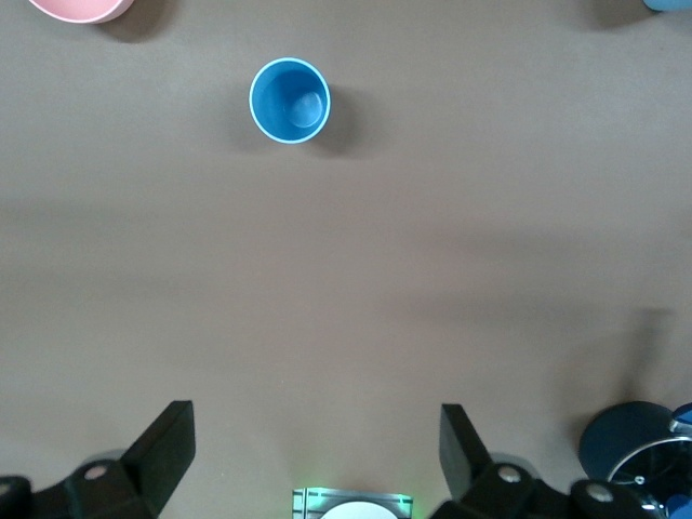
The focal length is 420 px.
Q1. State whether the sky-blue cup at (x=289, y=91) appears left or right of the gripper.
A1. Left.

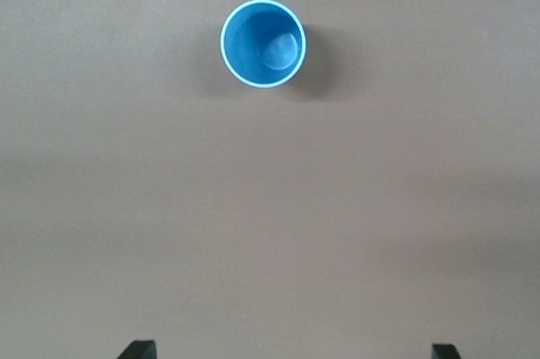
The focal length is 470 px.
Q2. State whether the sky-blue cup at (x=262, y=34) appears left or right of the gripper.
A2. Left.

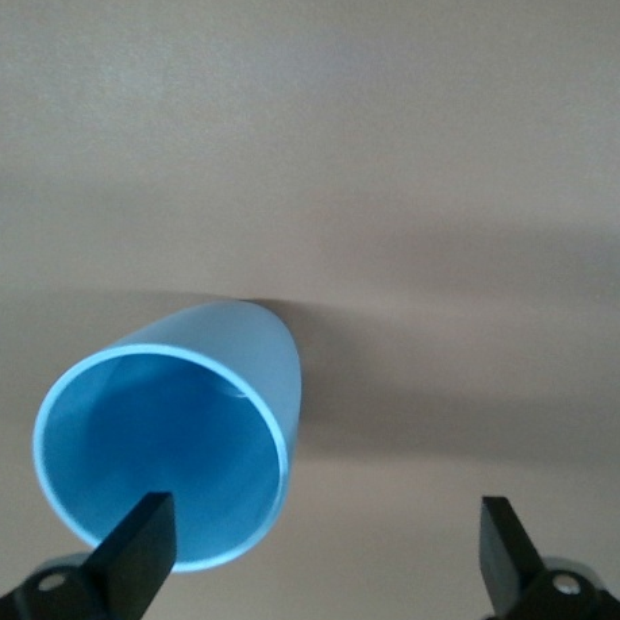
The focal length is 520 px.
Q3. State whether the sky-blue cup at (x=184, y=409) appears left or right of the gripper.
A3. Left.

